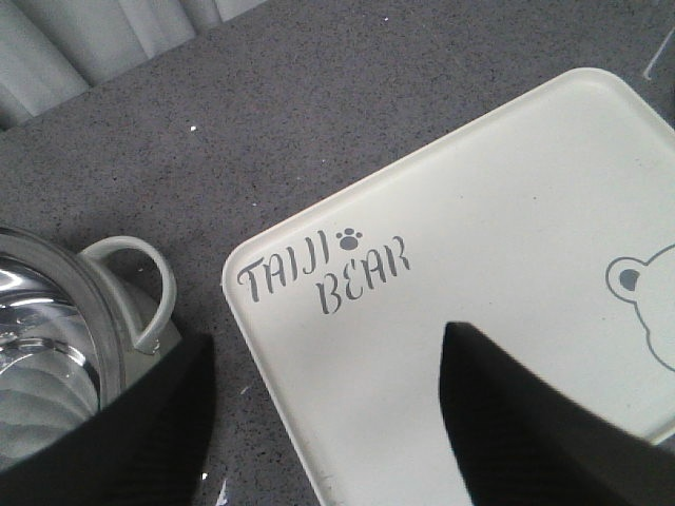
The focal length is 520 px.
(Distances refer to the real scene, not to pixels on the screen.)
Give an estimate of the distance between the spot at (528,203) and the spot at (302,226).
approx. 18.4 cm
Looking at this photo, what's the depth of the spot at (569,376)?
approx. 36.5 cm
Say the depth of the spot at (350,128).
approx. 47.5 cm
How far away from the viewer does the spot at (302,226) sit?
approx. 43.4 cm
Compute the depth of the spot at (216,157) in camera coordinates.
approx. 47.9 cm
Please tell me the depth of the spot at (340,132) as seen from the camera.
approx. 47.4 cm
